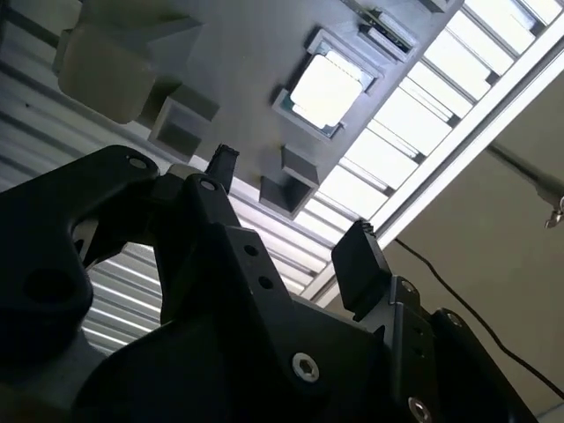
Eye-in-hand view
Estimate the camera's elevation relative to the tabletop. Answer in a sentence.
It's 27.5 cm up.

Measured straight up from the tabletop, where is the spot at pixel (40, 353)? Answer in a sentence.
It's 24.1 cm up.

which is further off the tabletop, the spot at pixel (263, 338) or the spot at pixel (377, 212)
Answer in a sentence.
It's the spot at pixel (263, 338).

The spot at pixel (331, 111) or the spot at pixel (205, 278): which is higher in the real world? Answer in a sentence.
It's the spot at pixel (205, 278).

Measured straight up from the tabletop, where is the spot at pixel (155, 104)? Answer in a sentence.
Its height is 0.0 cm.

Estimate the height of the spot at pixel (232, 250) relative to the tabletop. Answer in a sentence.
Its height is 21.3 cm.

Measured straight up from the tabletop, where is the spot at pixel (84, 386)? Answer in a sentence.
It's 24.4 cm up.

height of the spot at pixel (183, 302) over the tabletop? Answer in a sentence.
It's 21.4 cm up.

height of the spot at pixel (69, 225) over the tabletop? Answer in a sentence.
Its height is 21.7 cm.

